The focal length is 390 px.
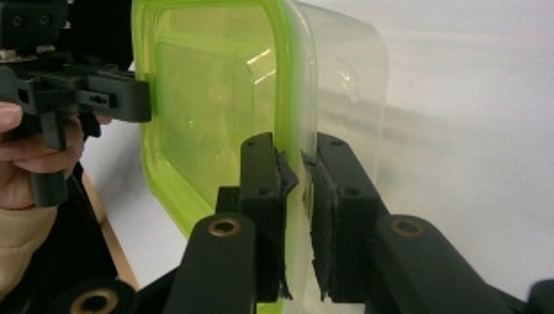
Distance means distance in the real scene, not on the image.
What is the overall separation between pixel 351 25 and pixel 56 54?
0.20 metres

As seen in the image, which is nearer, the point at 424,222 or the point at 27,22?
the point at 424,222

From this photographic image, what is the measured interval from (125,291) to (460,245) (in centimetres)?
10.7

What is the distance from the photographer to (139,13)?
20.7 centimetres

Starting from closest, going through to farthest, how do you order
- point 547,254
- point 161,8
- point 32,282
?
point 547,254 < point 161,8 < point 32,282

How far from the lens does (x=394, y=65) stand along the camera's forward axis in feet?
0.56

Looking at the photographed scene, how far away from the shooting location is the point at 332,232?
76 mm

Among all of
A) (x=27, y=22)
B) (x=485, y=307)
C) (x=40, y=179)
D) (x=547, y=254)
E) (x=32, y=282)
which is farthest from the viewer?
(x=32, y=282)

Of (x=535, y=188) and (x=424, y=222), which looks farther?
(x=535, y=188)

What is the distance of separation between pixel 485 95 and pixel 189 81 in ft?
0.44

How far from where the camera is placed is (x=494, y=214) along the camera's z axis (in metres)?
0.12

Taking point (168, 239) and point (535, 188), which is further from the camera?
point (168, 239)

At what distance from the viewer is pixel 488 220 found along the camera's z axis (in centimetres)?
12.3

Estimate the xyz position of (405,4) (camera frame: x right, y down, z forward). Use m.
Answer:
(0.060, -0.072, 0.182)

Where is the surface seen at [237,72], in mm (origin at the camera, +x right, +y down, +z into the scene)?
(-18, -39, 176)

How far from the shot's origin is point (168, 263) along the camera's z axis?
0.24m

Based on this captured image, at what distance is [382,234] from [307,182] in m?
0.03

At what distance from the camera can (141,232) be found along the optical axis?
0.28 meters

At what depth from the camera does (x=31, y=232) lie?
0.33 metres

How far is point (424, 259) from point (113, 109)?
0.21 meters

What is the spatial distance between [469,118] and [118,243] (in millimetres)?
270

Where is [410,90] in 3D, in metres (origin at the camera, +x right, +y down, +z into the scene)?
(0.055, -0.028, 0.161)

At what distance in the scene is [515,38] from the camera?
0.14 meters
